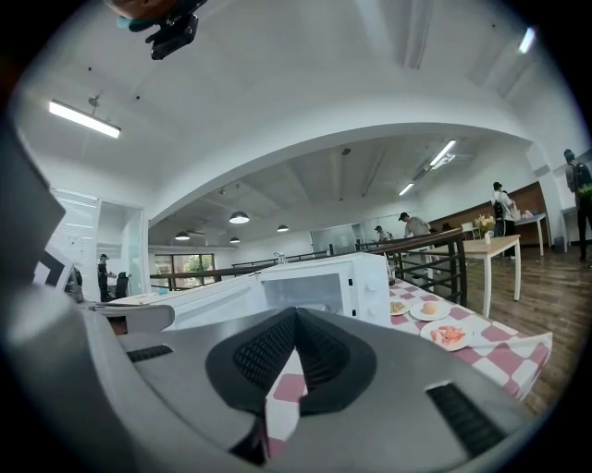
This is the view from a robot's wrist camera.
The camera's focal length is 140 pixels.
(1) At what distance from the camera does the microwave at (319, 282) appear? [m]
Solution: 0.591 metres
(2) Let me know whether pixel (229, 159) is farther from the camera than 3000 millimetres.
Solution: nope
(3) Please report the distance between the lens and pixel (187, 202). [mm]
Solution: 1983 millimetres
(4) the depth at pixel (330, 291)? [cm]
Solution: 55.4 centimetres
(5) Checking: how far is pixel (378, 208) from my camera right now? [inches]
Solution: 163.4 inches
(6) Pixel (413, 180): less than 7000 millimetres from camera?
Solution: yep
